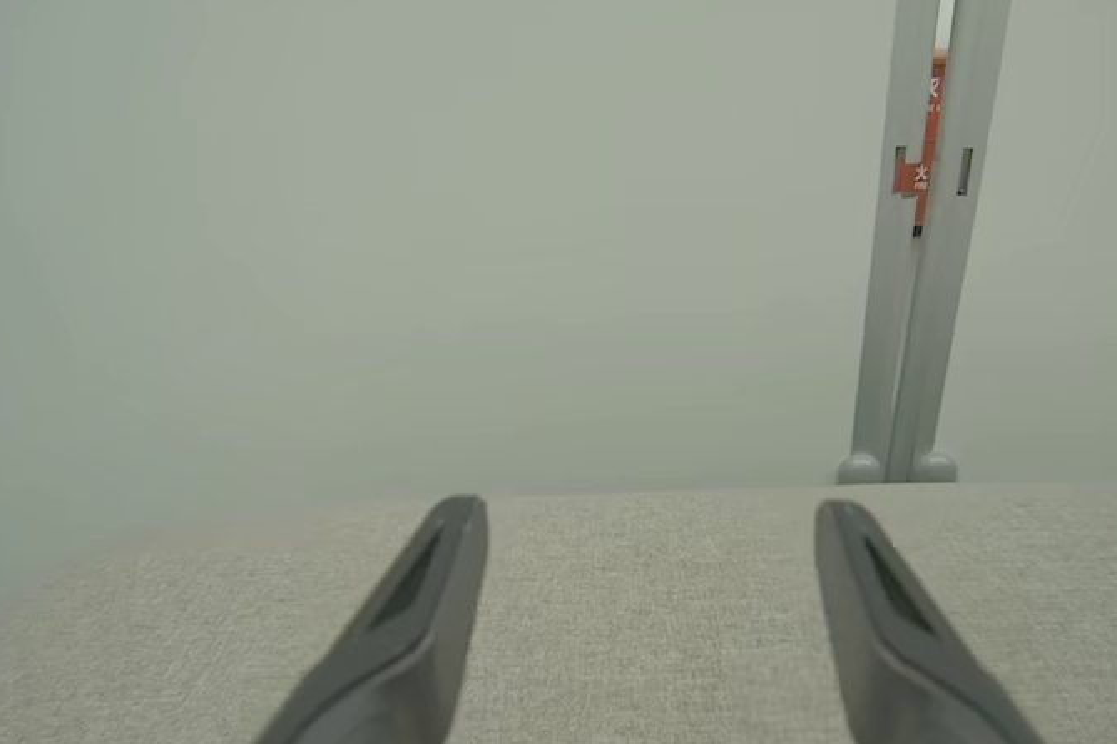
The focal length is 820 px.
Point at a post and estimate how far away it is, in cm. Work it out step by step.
Location: (888, 338)
Opposite edges: (880, 188), (978, 200)
Apparent size = √((978 − 880)² + (200 − 188)²) = 99 px
Actual size ≈ 7.8 cm
Depth = focal length × actual size / apparent size = 820 × 7.8 / 99 = 64.6 cm
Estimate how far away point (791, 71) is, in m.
0.600
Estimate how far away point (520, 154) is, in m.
0.627
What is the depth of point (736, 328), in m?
0.692
